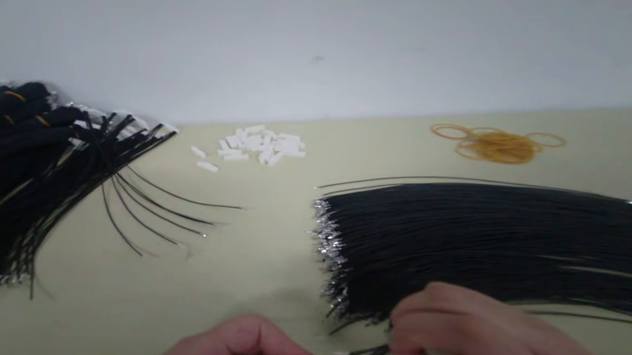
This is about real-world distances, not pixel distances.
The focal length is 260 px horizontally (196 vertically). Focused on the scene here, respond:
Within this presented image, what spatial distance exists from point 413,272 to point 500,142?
29.0 cm

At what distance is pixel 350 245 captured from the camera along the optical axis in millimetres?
232

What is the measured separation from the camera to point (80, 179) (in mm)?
268

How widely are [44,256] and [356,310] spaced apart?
27.1 centimetres

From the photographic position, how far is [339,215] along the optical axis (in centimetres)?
26.5

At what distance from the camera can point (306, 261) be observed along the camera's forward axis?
0.735 ft

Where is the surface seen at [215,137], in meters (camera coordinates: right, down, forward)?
(-0.148, -0.078, 0.375)

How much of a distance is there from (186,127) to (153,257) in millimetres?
292

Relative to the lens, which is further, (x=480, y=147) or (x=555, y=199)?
(x=480, y=147)

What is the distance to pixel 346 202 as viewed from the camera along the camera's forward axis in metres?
0.28

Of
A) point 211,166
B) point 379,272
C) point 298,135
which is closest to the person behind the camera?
point 379,272

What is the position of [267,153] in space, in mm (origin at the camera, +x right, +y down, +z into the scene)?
(-66, -43, 352)

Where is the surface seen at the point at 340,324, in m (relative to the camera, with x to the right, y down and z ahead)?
(0.016, 0.132, 0.175)

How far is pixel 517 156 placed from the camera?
0.39m

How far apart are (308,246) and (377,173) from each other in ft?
0.51

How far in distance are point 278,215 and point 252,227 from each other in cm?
3.1

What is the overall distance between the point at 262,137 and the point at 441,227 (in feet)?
0.87

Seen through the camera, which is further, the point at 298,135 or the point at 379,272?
the point at 298,135

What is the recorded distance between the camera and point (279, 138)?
0.39m

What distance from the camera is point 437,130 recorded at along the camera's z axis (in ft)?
1.47

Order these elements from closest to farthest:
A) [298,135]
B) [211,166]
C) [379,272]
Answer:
[379,272]
[211,166]
[298,135]

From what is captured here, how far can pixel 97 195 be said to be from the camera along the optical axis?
0.832 feet
